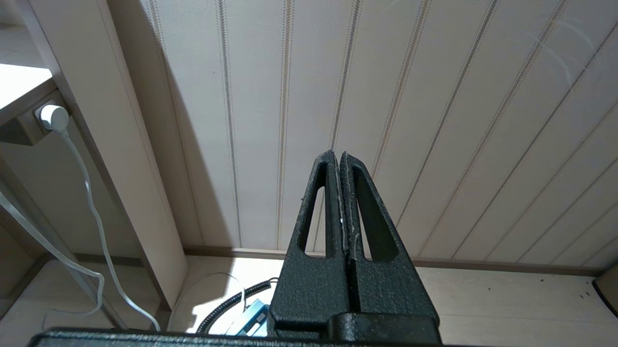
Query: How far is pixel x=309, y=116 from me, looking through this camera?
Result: 0.705 meters
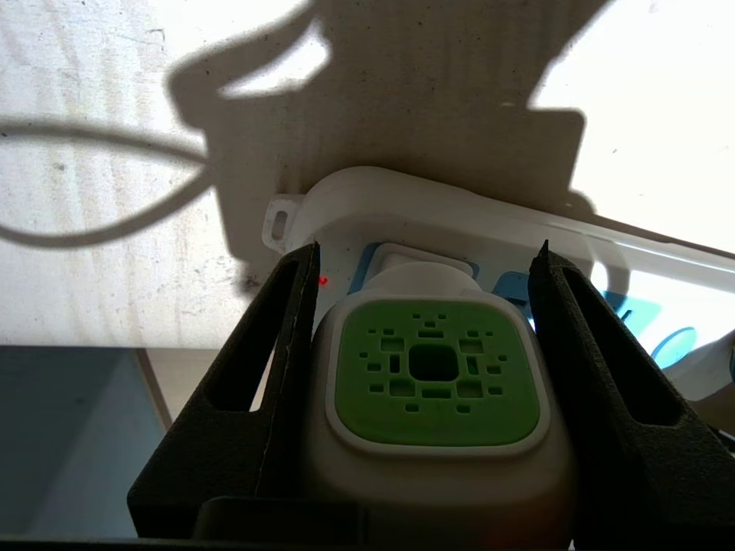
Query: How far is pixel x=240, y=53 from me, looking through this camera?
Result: 0.143 meters
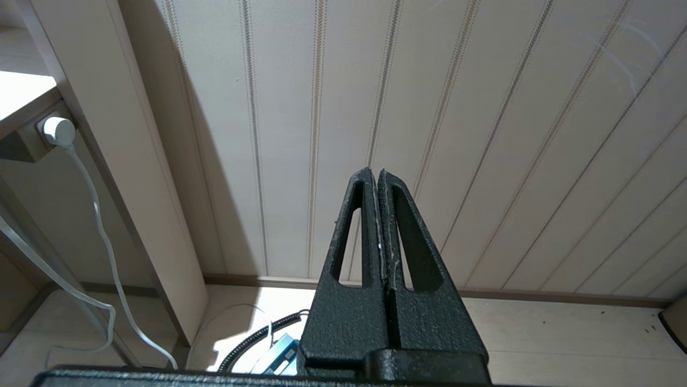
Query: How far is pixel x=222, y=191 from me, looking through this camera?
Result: 0.819 meters
